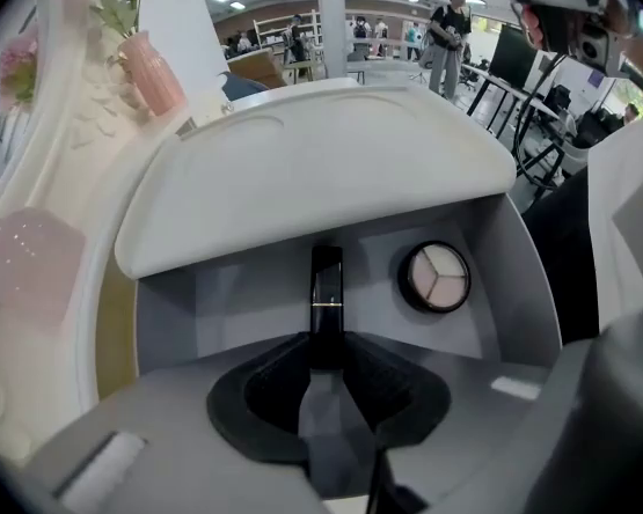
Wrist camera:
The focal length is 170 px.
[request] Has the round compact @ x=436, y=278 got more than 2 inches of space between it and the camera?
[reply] yep
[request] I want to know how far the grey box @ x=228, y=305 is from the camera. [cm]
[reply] Roughly 11 centimeters.
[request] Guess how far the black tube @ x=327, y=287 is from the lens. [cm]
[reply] It's 10 centimeters away.
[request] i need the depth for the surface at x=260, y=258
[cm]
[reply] Approximately 12 centimeters.
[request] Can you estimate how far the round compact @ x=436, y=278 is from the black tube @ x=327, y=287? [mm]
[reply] 66 millimeters or so.
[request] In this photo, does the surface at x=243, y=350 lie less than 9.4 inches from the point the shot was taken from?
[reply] yep
